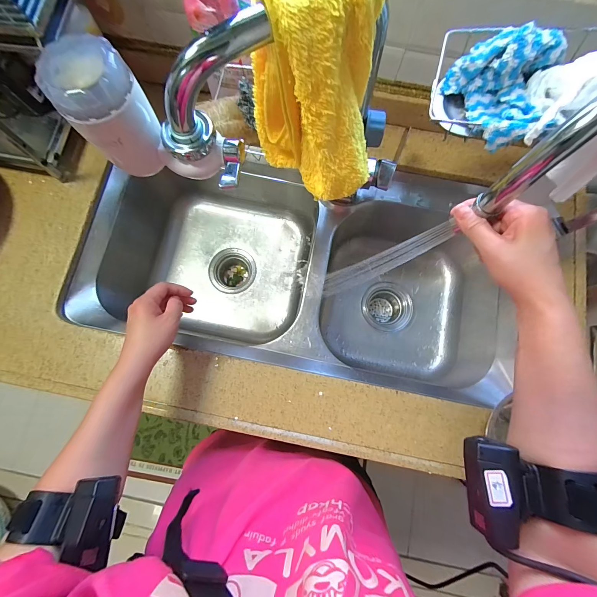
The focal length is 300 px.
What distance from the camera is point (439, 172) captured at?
512mm

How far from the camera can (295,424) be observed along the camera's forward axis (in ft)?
1.41

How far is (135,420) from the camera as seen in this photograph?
33.2 centimetres

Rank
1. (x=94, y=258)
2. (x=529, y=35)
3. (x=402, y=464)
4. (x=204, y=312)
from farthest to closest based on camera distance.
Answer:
1. (x=204, y=312)
2. (x=94, y=258)
3. (x=402, y=464)
4. (x=529, y=35)

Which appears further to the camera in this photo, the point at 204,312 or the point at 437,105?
the point at 204,312

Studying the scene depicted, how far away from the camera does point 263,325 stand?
65.9cm

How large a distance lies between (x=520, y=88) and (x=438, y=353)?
1.511 ft

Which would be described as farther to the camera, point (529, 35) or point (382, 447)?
point (382, 447)

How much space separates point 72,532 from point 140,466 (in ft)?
3.40

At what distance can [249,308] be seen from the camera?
0.67m

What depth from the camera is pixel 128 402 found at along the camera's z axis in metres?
0.32

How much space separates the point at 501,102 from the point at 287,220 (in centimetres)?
46.0

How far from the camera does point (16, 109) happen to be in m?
0.48

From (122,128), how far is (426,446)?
50.8 cm

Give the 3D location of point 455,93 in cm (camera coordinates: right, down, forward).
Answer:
(17.2, -22.4, 32.7)

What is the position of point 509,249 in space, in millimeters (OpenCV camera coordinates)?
(179, -41, 253)

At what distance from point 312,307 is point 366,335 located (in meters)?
0.19

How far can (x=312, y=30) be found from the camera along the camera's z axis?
0.21 metres

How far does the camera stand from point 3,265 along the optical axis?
0.47 m

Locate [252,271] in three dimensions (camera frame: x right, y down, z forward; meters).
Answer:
(-0.107, -0.063, 0.691)

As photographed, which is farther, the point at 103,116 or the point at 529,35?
the point at 529,35

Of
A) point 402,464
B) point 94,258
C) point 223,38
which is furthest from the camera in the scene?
point 94,258

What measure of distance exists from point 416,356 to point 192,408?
448 millimetres
